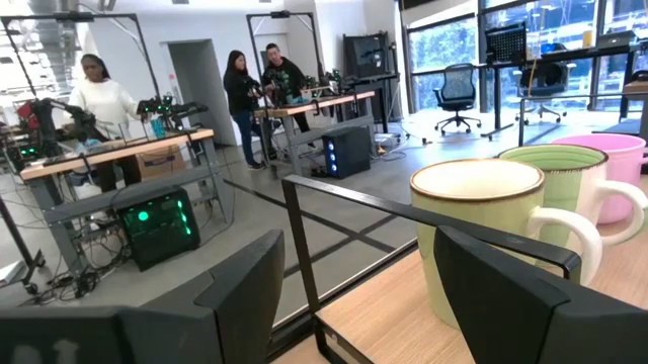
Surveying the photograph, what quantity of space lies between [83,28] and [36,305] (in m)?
3.201

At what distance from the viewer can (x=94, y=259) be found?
2.432 meters

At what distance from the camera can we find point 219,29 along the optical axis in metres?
4.779

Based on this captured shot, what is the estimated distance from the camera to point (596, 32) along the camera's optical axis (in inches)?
130.23

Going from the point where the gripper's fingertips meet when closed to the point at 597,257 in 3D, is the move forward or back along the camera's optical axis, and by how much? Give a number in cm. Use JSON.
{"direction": "forward", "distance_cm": 8.8}

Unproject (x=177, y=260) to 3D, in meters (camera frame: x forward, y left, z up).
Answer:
(2.358, 1.082, -0.544)

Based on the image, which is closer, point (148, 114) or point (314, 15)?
point (148, 114)

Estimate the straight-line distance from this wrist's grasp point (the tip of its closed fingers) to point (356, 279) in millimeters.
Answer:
279

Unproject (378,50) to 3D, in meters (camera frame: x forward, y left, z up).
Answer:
(4.122, -0.640, 1.706)

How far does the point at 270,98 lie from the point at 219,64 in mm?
1953

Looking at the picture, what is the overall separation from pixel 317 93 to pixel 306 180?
3.508 meters

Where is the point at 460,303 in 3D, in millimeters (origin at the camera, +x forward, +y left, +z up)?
(89, -36, -32)

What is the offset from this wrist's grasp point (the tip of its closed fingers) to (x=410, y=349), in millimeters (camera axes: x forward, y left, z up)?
(145, -55, -109)

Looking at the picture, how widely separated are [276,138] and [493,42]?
8.609ft

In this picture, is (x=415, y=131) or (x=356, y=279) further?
(x=415, y=131)

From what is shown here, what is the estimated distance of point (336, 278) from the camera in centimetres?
183.2

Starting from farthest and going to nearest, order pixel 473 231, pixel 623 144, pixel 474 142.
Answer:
pixel 474 142, pixel 623 144, pixel 473 231

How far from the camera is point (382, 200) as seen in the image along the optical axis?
19.0cm

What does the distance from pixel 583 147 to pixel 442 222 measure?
0.857 ft

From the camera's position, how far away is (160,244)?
2389 mm

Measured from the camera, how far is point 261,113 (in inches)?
136.19

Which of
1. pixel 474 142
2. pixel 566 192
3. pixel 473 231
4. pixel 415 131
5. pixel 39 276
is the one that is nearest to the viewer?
pixel 473 231

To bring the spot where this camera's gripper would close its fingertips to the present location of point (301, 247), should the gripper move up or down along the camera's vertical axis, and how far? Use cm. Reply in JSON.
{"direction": "down", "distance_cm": 3.6}

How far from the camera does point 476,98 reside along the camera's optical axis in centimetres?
457.3

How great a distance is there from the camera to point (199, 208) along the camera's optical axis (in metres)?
3.240

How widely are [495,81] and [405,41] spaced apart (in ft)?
5.713

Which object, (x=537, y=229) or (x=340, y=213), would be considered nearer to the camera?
(x=537, y=229)
